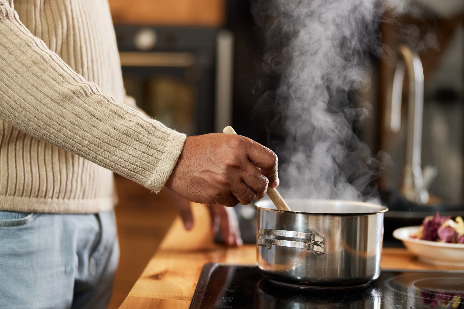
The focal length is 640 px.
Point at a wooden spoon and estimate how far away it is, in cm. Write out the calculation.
Location: (270, 189)
Edges: (226, 126), (287, 211)
Apparent span = sqrt((287 - 226)^2 + (211 - 126)^2) = 105 px
Real span ≈ 15.9 cm
Distance from the camera = focal length * real span / apparent span = 640 * 15.9 / 105 = 96.9 cm
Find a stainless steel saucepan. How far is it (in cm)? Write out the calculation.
Location: (320, 241)
Edges: (257, 240), (381, 242)
Apparent span = sqrt((381 - 257)^2 + (242 - 240)^2) = 124 px
Real span ≈ 18.1 cm
Distance from the camera = focal length * real span / apparent span = 640 * 18.1 / 124 = 93.4 cm
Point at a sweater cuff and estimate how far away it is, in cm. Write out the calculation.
Location: (166, 161)
Edges: (152, 190), (180, 133)
Apparent span = sqrt((180 - 152)^2 + (190 - 133)^2) = 64 px
Real span ≈ 8.8 cm
Distance from the camera = focal length * real span / apparent span = 640 * 8.8 / 64 = 88.0 cm
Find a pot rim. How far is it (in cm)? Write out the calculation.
Location: (331, 201)
Edges: (254, 205), (387, 208)
Apparent span = sqrt((387 - 254)^2 + (208 - 205)^2) = 133 px
Real span ≈ 20.8 cm
Distance from the camera = focal length * real span / apparent span = 640 * 20.8 / 133 = 100.1 cm
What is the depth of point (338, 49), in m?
1.24
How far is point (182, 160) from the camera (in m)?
0.89
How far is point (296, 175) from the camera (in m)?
1.23
